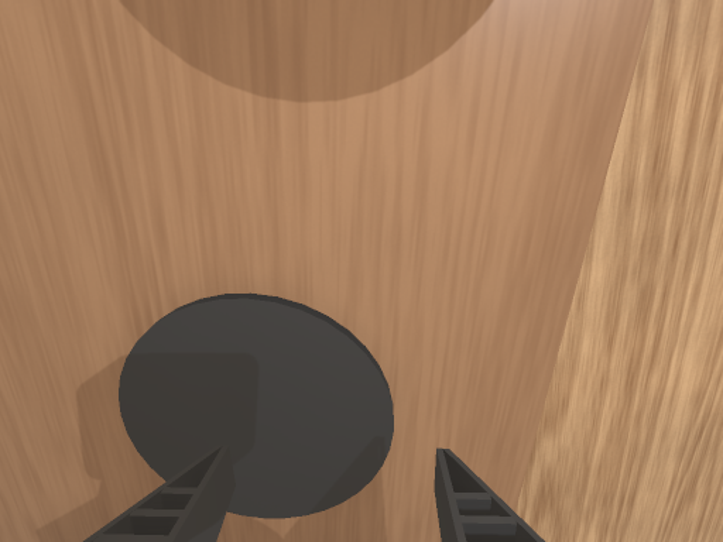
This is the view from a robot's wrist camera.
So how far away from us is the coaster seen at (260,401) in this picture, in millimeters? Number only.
128
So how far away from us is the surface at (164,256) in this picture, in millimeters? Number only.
115
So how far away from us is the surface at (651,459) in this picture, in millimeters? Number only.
138
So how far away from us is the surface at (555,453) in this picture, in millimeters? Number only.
139
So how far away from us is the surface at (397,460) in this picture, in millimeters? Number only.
141
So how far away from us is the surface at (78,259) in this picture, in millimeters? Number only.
116
